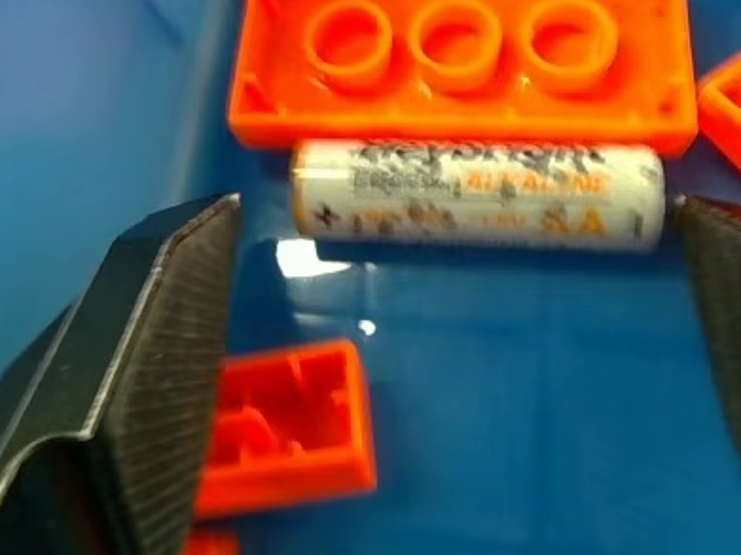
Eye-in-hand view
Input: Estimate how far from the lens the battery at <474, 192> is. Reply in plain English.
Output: Roughly 10.4 cm from the viewpoint.
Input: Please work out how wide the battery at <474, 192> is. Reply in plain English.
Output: Around 1.4 cm, I'd say.
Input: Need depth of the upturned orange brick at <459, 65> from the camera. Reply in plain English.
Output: 11.1 cm.
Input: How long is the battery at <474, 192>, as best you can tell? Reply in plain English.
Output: Around 5.2 cm, longest side.
